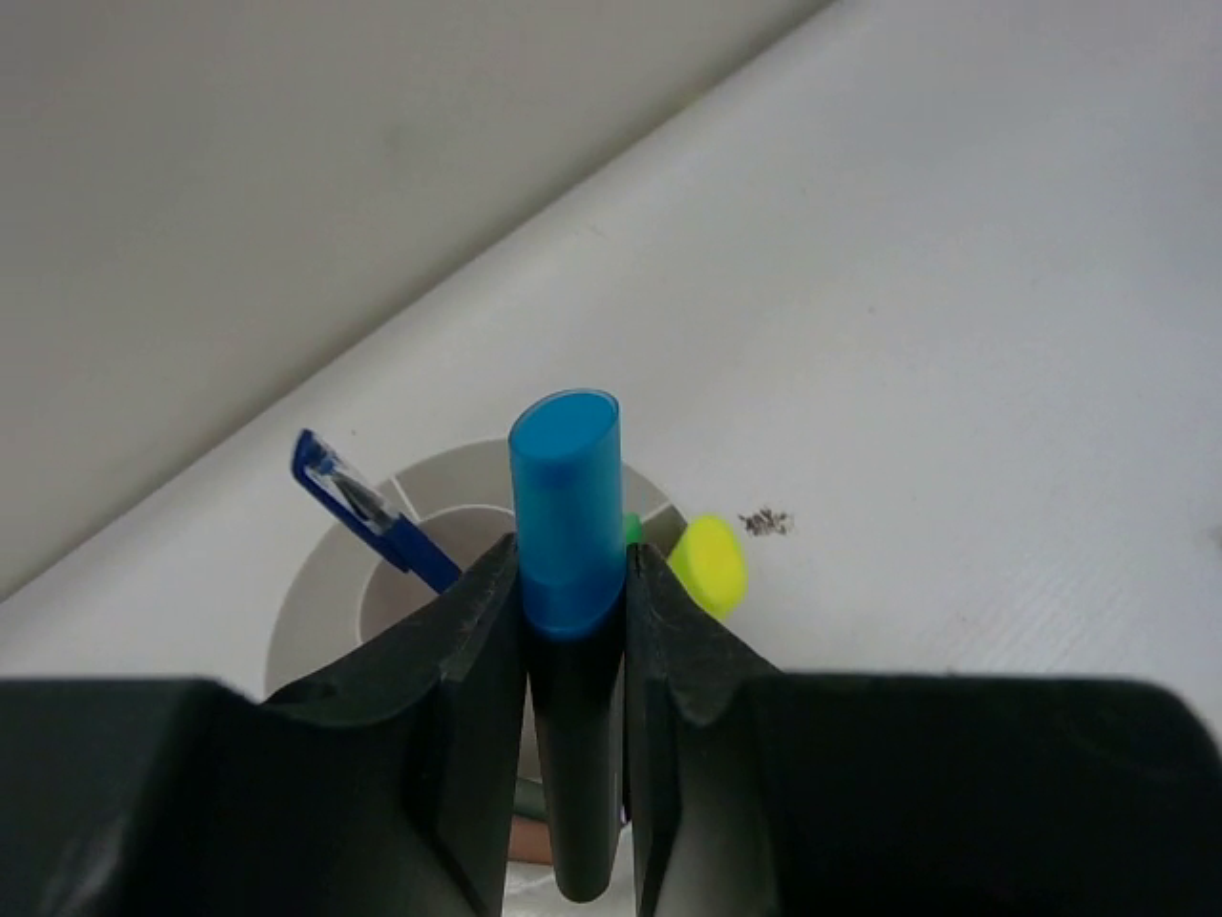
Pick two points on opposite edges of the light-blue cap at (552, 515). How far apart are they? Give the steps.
Physical span ≈ 1.6 cm
Endpoints: (516, 518), (620, 511)
Apparent span = √((620 − 516)² + (518 − 511)²) = 104 px
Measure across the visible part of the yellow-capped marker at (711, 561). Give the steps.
Physical span ≈ 2.2 cm
Endpoints: (684, 535), (744, 594)
Apparent span = √((744 − 684)² + (594 − 535)²) = 84 px
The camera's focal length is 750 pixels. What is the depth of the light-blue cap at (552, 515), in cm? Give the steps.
Distance = focal length × physical span / apparent span = 750 × 1.6 / 104 = 11.5 cm
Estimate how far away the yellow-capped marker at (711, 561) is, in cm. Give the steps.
Distance = focal length × physical span / apparent span = 750 × 2.2 / 84 = 19.6 cm
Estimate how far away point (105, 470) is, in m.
0.390
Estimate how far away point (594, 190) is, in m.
0.489
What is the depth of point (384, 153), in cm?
39.6
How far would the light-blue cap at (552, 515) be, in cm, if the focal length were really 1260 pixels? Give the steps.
Distance = focal length × physical span / apparent span = 1260 × 1.6 / 104 = 19.4 cm
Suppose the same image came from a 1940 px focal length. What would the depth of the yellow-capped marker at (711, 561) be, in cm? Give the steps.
Distance = focal length × physical span / apparent span = 1940 × 2.2 / 84 = 50.8 cm
